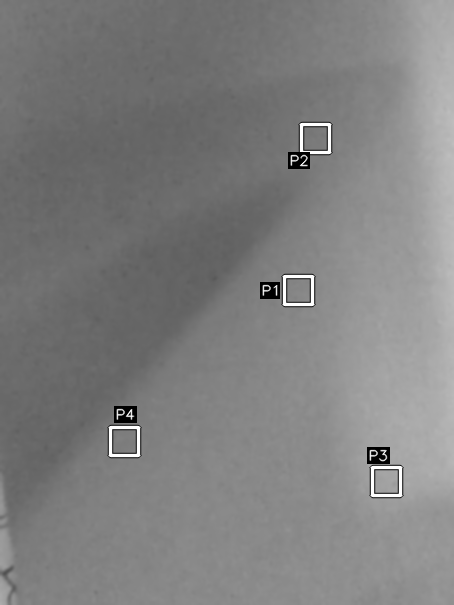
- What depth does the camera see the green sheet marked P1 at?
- Maybe 0.092m.
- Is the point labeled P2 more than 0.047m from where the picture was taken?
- Yes.
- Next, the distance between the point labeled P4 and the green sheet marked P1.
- They're about 0.033m apart.
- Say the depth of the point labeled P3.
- Estimated at 0.098m.
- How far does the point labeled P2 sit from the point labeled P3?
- Just about 0.056m.
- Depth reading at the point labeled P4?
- 0.089m, roughly.
